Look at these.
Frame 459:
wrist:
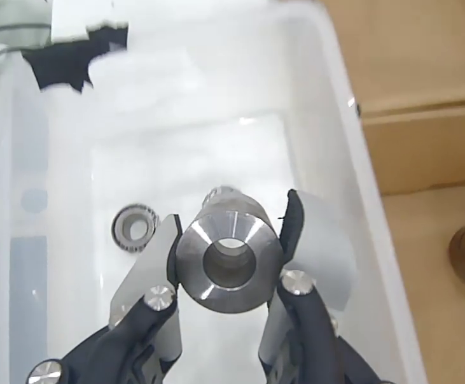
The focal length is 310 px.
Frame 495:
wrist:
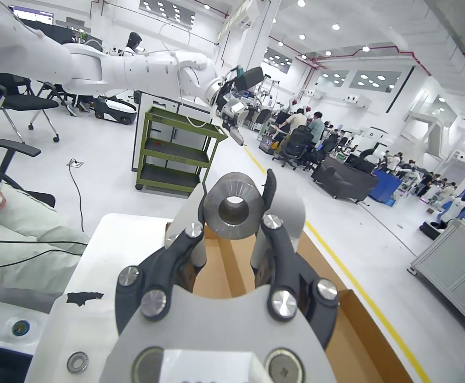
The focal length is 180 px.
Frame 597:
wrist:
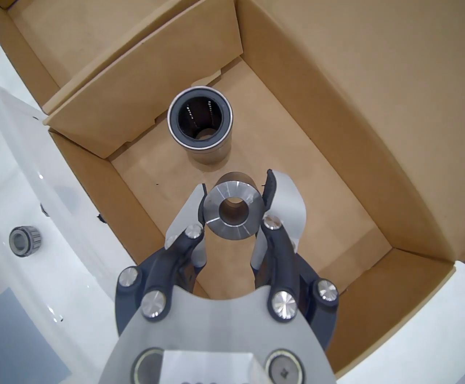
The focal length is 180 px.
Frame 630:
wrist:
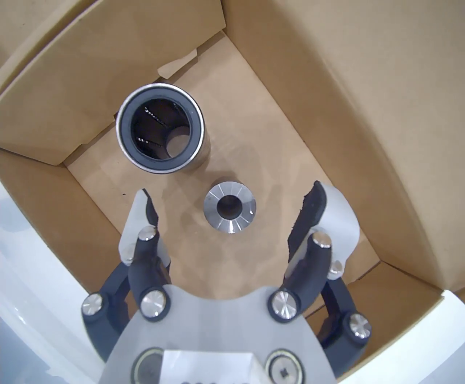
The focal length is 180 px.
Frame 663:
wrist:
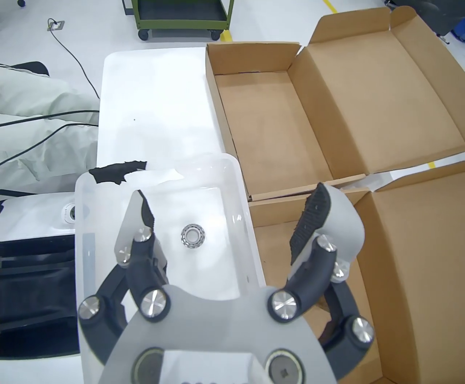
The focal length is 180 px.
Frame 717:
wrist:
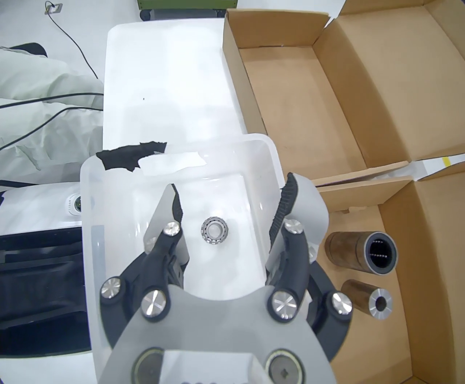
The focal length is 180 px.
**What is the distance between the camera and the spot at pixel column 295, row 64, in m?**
0.338 m.

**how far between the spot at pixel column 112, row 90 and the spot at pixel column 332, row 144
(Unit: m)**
0.396 m.

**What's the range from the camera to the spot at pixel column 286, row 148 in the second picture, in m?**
3.610 m.

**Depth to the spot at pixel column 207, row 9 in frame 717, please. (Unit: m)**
1.108 m.

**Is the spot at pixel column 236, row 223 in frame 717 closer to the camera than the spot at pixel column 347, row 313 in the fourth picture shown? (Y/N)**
N.

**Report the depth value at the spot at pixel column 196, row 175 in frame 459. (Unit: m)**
0.252 m.

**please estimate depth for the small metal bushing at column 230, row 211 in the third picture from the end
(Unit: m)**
0.122 m.

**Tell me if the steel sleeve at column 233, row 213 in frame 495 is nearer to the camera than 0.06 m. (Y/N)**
N.

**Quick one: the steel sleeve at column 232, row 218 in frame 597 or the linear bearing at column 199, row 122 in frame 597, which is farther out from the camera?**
The linear bearing.

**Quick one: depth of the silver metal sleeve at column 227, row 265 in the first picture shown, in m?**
0.112 m.

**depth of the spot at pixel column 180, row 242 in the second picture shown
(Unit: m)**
0.082 m.

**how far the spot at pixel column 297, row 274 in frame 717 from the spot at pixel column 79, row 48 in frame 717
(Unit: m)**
1.571 m.

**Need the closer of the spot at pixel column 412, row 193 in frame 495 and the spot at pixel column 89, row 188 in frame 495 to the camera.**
The spot at pixel column 89, row 188 in frame 495.

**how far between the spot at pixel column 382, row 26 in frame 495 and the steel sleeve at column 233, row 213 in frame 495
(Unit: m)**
5.258 m.

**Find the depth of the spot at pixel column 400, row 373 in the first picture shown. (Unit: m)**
0.124 m.

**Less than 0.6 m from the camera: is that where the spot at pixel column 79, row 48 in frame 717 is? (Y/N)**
N.

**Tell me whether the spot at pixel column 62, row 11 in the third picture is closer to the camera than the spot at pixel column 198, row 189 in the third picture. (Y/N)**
N.

